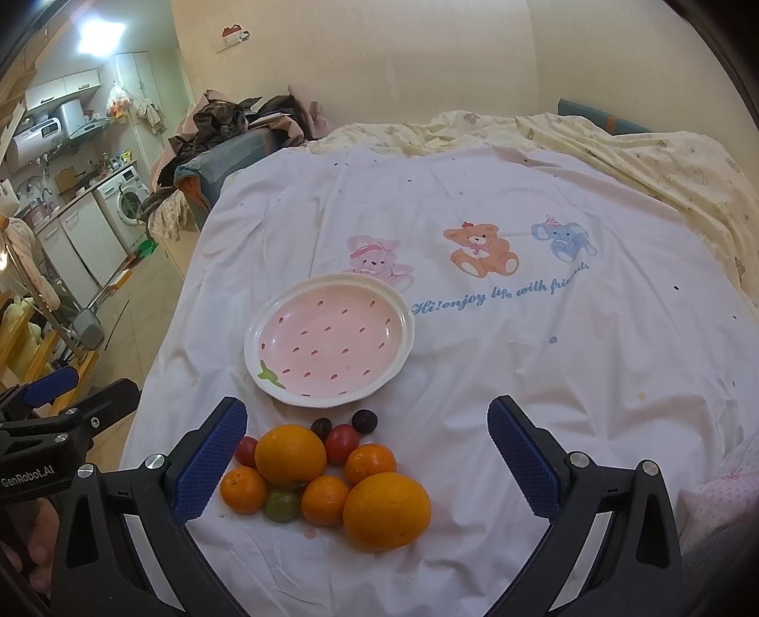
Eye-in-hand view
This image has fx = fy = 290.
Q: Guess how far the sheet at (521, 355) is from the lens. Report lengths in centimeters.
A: That's 28.3 centimeters.
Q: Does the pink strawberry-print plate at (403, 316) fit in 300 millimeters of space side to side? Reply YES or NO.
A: YES
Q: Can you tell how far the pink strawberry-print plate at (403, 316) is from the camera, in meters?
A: 0.340 meters from the camera.
